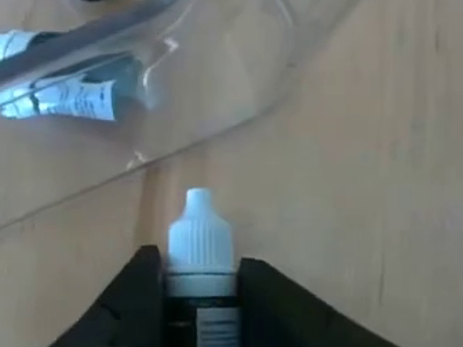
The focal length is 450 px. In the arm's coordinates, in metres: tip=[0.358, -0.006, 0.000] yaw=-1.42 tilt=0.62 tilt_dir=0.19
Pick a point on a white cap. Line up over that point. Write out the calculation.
White cap: at (200, 243)
Where the gripper would land: (212, 273)
Offset right in the image ≈ -0.003 m
Offset up in the image ≈ 0.005 m
Image right, in the arm's axes = (cos(yaw), sin(yaw)) = (cos(-1.42), sin(-1.42)) = (0.150, -0.989)
Image up, in the arm's axes = (-sin(yaw), cos(yaw)) = (0.989, 0.150)
Move = offset right × image right + offset up × image up = -0.003 × (0.150, -0.989) + 0.005 × (0.989, 0.150) = (0.004, 0.004) m
Goal = tip + move = (0.358, -0.006) + (0.004, 0.004) = (0.362, -0.002) m
Length of the move = √(0.004² + 0.004²) = 0.006 m
Lined up before the move (within 0.02 m)? 0.006 < 0.02, so yes
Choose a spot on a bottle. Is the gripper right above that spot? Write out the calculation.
Bottle: at (200, 343)
Where the gripper would land: (212, 273)
Offset right in the image ≈ -0.003 m
Offset up in the image ≈ -0.016 m
Image right, in the arm's axes = (cos(yaw), sin(yaw)) = (cos(-1.42), sin(-1.42)) = (0.150, -0.989)
Image up, in the arm's axes = (-sin(yaw), cos(yaw)) = (0.989, 0.150)
Move = offset right × image right + offset up × image up = -0.003 × (0.150, -0.989) + (-0.016) × (0.989, 0.150) = (-0.016, 0.001) m
Goal = tip + move = (0.358, -0.006) + (-0.016, 0.001) = (0.342, -0.005) m
Length of the move = √((-0.016)² + 0.001²) = 0.016 m
Lined up (within 0.02 m)? 0.016 < 0.02, so yes
